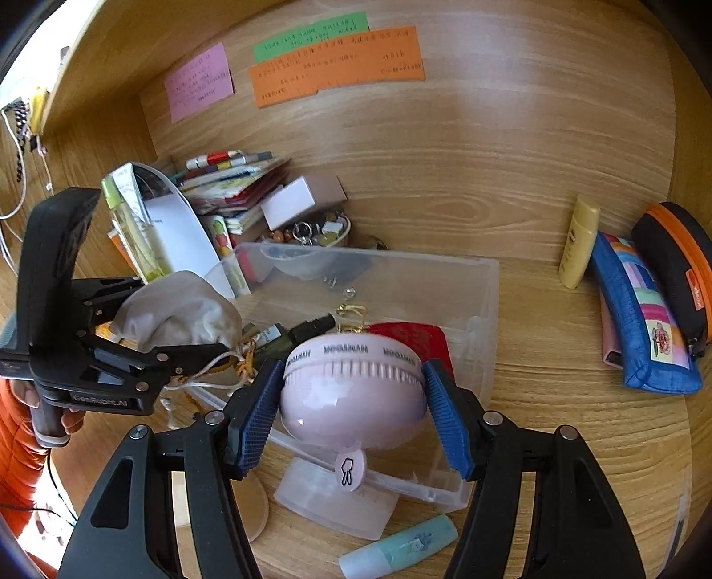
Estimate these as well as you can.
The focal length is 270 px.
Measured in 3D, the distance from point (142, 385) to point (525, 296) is 33.0 cm.
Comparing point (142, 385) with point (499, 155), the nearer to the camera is point (142, 385).
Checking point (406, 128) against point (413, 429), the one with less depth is point (413, 429).
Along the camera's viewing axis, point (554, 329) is 21.0 cm out.
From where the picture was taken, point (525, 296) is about 25.0 cm away.
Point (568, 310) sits 22.2 cm from the camera.
